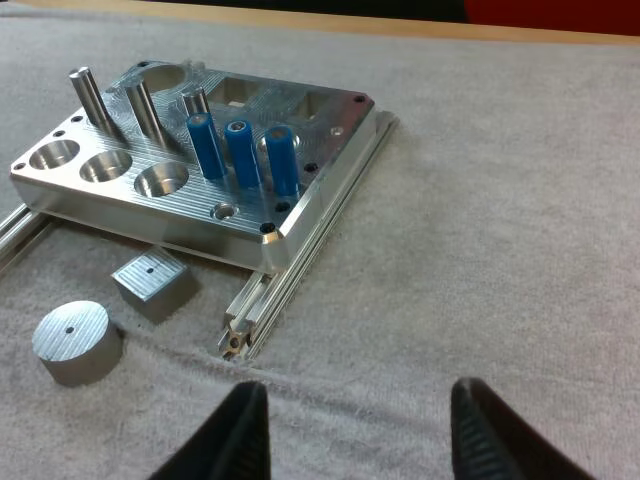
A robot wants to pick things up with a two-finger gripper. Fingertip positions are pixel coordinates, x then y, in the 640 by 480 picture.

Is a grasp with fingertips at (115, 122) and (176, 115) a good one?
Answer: Yes

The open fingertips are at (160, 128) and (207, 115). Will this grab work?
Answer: No

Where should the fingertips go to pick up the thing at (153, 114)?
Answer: [[123, 122], [169, 109]]

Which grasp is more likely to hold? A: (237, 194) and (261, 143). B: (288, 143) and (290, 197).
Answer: B

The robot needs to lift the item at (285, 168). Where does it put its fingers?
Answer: [[273, 194], [299, 148]]

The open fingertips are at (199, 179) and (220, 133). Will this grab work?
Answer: Yes

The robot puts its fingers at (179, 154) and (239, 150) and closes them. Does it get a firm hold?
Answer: Yes

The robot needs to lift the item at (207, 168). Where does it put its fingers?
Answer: [[177, 157], [241, 152]]

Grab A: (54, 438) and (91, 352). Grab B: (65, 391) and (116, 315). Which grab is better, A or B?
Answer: B

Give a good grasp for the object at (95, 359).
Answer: [[31, 379], [131, 320]]

